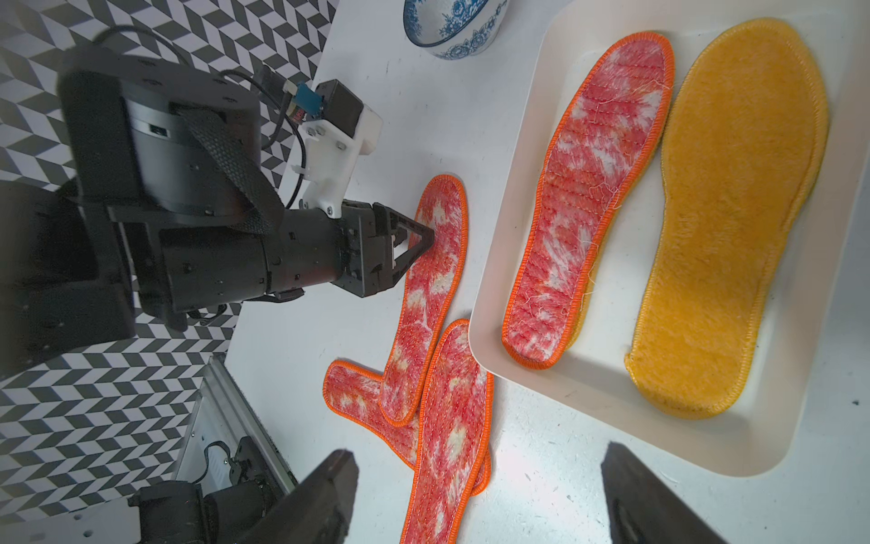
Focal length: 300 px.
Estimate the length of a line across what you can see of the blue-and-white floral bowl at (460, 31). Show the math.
Physical span ~ 9.7 cm
Edges: (404, 29), (497, 29)
Apparent span = 497 - 404 = 93 px
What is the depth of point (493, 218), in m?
0.29
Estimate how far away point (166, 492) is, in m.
0.35
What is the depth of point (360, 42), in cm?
44.9
